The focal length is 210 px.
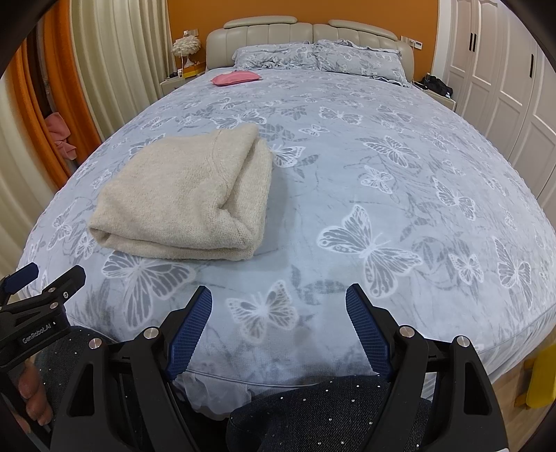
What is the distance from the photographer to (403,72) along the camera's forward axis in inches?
42.54

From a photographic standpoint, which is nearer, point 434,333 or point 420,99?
point 434,333

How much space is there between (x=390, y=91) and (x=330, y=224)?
113.6cm

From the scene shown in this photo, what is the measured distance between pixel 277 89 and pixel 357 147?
0.560m

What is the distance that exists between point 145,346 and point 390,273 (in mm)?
250

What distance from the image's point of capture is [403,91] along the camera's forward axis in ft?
3.103

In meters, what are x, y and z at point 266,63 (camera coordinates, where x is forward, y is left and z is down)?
(1.164, 0.091, -1.196)

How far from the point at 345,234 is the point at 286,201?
0.319ft

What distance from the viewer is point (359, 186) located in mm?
332

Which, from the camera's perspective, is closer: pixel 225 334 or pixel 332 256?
pixel 225 334

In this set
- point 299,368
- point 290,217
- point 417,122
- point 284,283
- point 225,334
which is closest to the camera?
point 299,368

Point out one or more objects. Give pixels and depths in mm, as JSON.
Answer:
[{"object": "sweater", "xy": [187, 194], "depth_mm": 226}]

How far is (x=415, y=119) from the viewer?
591 millimetres

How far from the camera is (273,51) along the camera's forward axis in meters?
1.156

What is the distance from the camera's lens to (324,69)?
112.0cm

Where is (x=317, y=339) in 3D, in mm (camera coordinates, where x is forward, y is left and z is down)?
(189, -37, 102)

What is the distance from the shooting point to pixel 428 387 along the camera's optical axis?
5.41 inches

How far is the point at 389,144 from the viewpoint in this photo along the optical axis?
43.3cm
